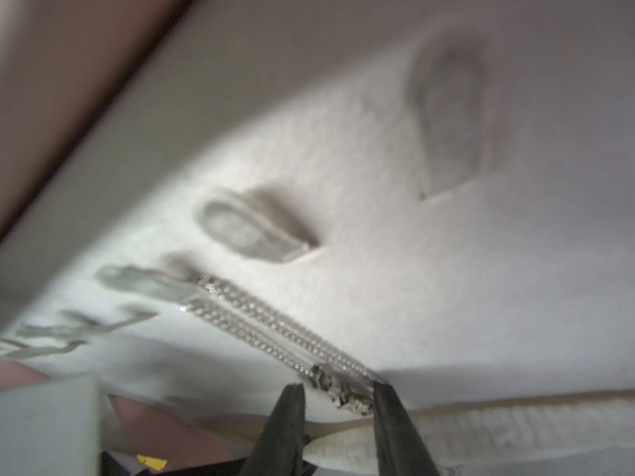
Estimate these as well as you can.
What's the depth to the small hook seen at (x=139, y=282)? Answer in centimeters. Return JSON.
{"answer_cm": 7.1}

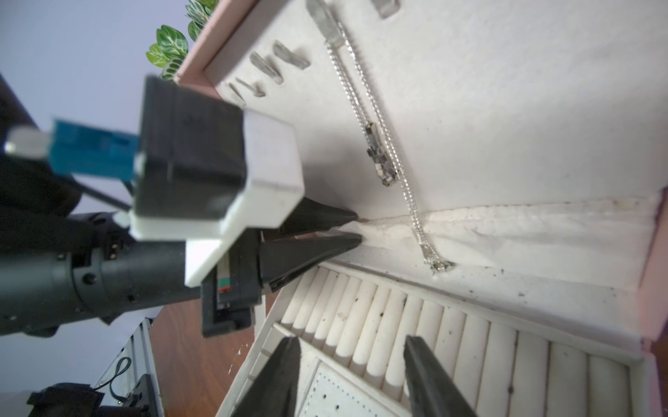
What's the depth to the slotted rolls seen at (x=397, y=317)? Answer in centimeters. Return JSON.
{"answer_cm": 19.5}

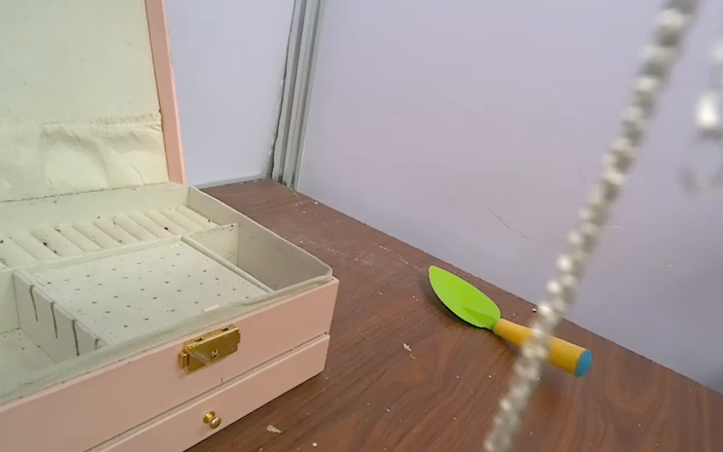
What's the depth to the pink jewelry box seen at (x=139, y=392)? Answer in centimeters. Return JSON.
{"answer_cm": 26.3}

